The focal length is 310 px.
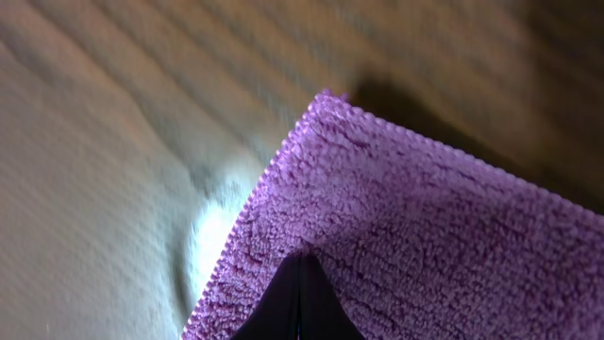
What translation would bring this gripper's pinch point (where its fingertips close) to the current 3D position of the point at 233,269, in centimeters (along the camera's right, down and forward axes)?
(-2.2, -0.1, 0.6)

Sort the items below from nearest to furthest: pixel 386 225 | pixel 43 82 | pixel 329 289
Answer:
pixel 329 289 → pixel 386 225 → pixel 43 82

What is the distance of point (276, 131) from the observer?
0.315 ft

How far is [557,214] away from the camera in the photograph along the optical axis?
8.2 cm

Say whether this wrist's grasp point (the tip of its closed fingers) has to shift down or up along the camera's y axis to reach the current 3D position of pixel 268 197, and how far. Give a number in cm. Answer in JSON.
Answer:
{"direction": "up", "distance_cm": 2.6}

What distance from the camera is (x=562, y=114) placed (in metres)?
0.080

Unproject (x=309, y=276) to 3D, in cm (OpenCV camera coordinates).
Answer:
(0.2, 2.7, 7.8)

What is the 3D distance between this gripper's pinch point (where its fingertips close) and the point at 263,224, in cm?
2.1

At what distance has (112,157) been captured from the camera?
110 millimetres

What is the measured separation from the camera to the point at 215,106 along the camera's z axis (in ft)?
0.325

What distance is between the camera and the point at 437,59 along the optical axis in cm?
8.4

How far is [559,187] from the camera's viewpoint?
82 millimetres

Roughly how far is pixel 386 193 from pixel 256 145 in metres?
0.043

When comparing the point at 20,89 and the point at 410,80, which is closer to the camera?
the point at 410,80

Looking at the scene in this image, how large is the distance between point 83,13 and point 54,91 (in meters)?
0.030

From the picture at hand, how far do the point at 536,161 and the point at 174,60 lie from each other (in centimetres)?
11.2

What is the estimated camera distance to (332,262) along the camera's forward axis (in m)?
0.095

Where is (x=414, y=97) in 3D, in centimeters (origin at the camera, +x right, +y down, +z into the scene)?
(3.3, -2.0, 8.6)

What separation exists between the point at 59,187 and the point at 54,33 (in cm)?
5.6

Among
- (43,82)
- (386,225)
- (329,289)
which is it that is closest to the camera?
(329,289)

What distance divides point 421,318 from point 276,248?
0.049 metres

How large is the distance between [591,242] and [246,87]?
0.348 ft

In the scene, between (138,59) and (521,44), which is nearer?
(521,44)

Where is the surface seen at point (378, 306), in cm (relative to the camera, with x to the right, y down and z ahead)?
(2.5, 4.3, 9.5)

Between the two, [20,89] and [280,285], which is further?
[20,89]

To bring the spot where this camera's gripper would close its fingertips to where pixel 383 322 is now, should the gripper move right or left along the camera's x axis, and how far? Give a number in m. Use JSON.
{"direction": "right", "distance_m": 0.027}

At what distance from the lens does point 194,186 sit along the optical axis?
10.4cm
